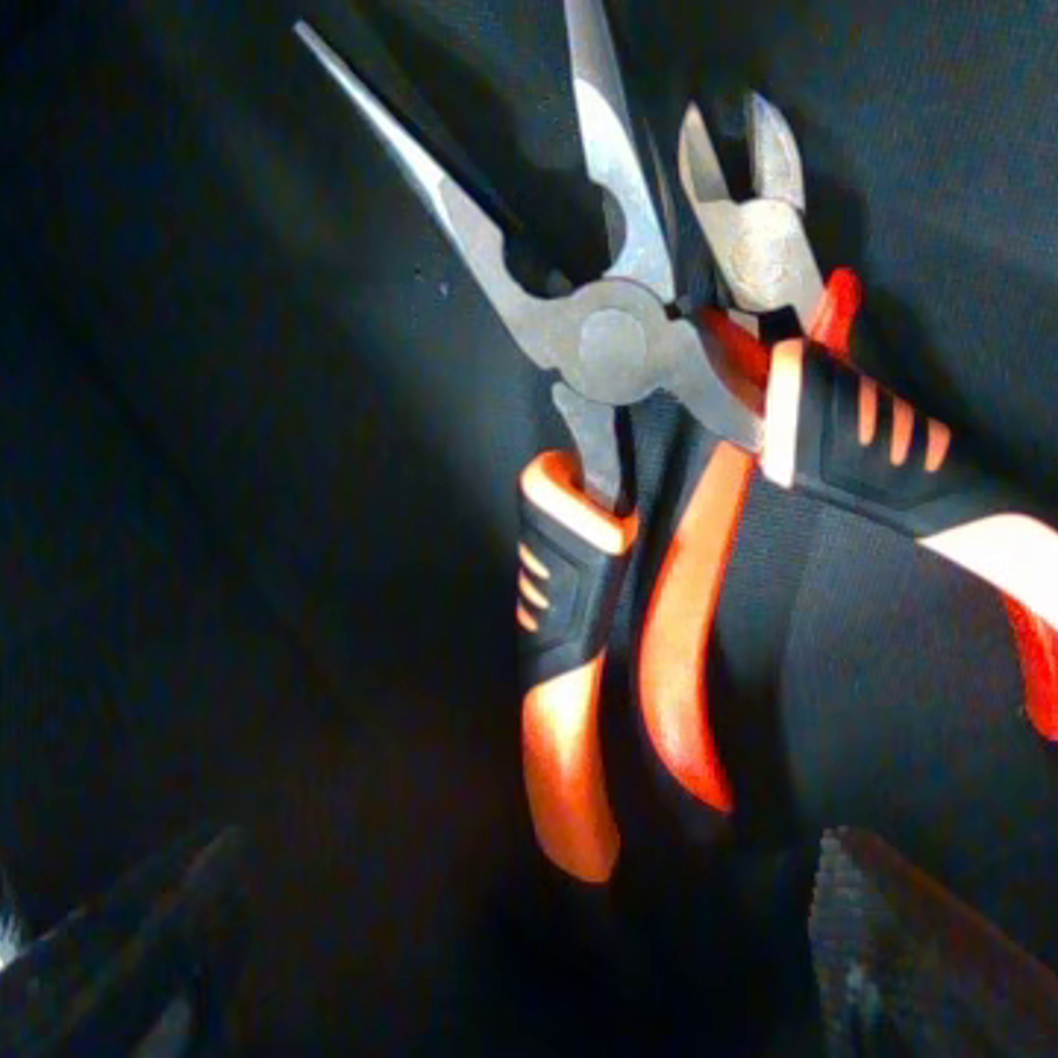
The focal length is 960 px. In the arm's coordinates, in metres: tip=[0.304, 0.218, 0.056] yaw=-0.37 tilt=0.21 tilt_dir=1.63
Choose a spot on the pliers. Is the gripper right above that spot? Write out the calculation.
Pliers: pixel (841, 442)
Spot straight below the gripper: (556, 698)
Error right in the image ≈ 0.033 m
Error up in the image ≈ 0.040 m
Image right, in the arm's axes = (cos(yaw), sin(yaw)) = (cos(-0.37), sin(-0.37)) = (0.932, -0.362)
Image up, in the arm's axes = (-sin(yaw), cos(yaw)) = (0.362, 0.932)
Move = error right × image right + error up × image up = 0.033 × (0.932, -0.362) + 0.040 × (0.362, 0.932) = (0.045, 0.025) m
Goal = tip + move = (0.304, 0.218) + (0.045, 0.025) = (0.349, 0.243) m
Distance to move = √(0.045² + 0.025²) = 0.051 m
Lined up (within 0.02 m)? 0.051 ≥ 0.02, so no
